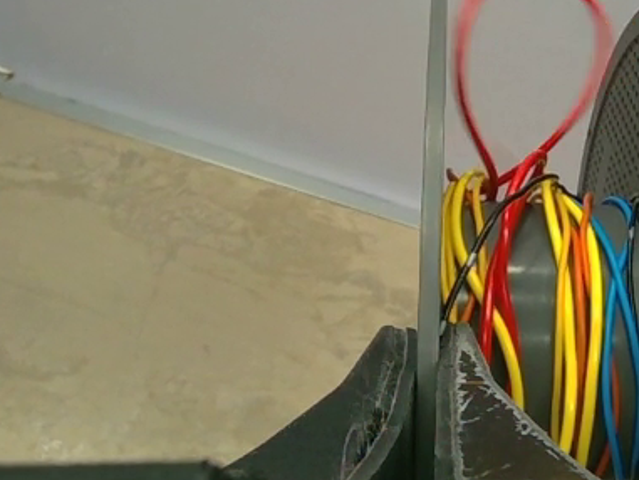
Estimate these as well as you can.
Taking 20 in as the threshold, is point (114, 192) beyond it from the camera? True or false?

true

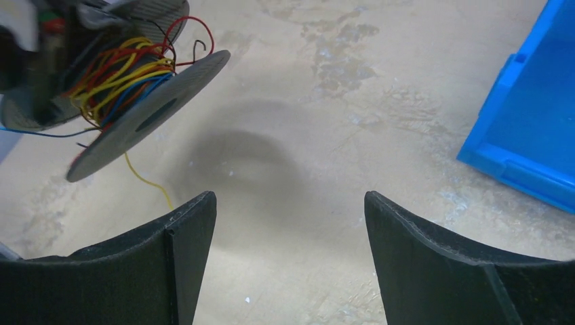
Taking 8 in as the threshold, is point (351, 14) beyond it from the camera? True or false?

true

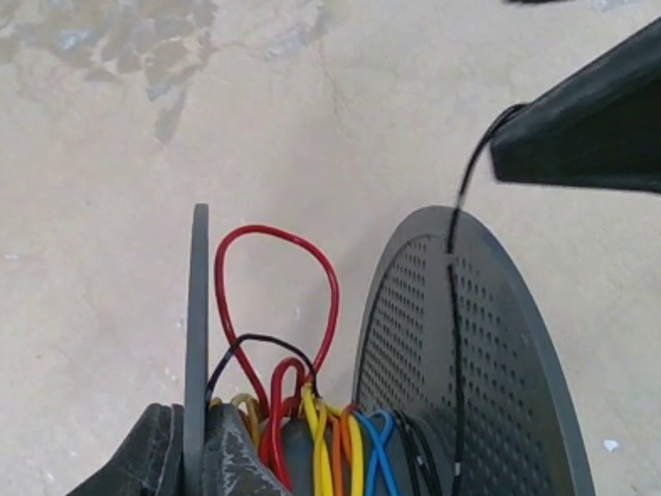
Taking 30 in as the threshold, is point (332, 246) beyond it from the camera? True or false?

false

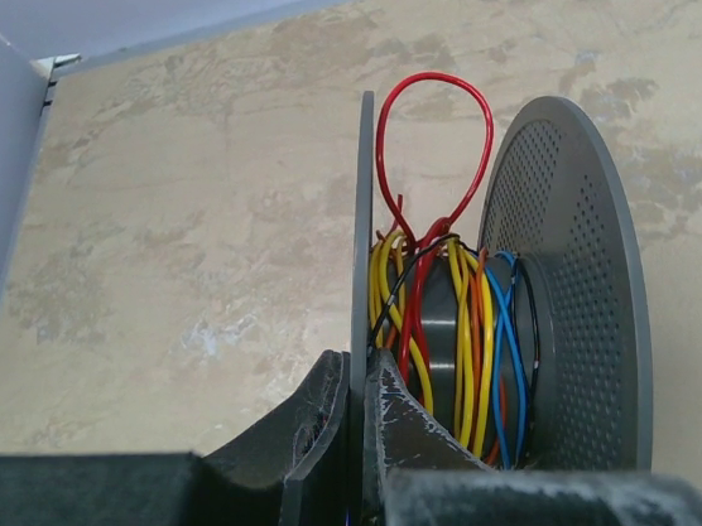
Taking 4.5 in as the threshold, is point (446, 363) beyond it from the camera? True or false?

true

